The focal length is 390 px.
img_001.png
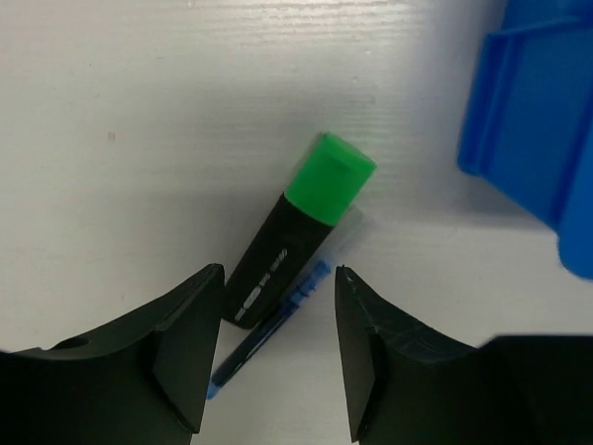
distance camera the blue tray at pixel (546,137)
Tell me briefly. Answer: Roughly 11.0 cm from the viewpoint.
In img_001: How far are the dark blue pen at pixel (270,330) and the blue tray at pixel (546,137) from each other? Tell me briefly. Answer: Just about 15.0 cm.
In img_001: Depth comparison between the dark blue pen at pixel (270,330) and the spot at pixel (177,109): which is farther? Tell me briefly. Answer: The dark blue pen at pixel (270,330) is the more distant one.
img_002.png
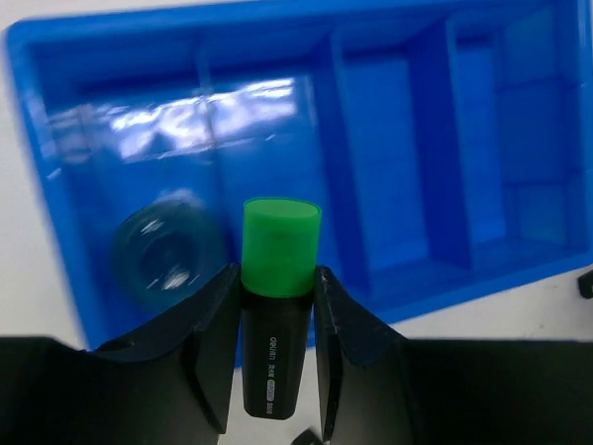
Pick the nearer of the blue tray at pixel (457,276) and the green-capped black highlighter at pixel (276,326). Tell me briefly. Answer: I'd say the green-capped black highlighter.
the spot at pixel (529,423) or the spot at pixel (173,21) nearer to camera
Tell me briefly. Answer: That would be the spot at pixel (529,423).
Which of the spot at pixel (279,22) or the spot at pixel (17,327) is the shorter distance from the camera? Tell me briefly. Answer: Should be the spot at pixel (279,22).
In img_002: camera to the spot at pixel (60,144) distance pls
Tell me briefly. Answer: It's 20.0 cm away.
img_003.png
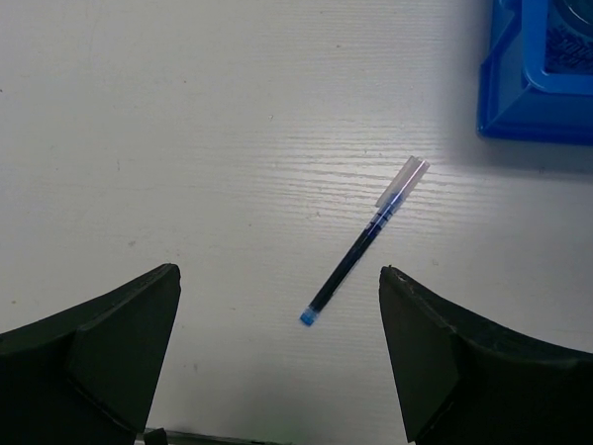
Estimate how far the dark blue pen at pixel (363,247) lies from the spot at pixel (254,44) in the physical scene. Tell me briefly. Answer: About 17.9 cm.
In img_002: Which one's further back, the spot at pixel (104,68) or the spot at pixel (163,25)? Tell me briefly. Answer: That's the spot at pixel (104,68).
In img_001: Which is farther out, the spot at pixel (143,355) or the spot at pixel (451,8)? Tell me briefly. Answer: The spot at pixel (451,8) is further.
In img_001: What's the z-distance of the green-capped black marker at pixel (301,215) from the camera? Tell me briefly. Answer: Depth: 16.7 cm.
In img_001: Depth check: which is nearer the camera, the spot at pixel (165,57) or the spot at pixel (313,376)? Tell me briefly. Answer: The nearer one is the spot at pixel (165,57).
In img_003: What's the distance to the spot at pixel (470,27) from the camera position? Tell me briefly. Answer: Approximately 29.0 cm.
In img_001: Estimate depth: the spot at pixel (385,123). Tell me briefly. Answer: About 16.5 cm from the camera.
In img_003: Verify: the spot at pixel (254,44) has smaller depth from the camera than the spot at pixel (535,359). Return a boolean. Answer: false
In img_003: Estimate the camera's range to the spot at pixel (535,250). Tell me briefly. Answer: Roughly 26.5 cm from the viewpoint.
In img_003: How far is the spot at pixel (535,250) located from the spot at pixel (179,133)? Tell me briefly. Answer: 27.2 cm
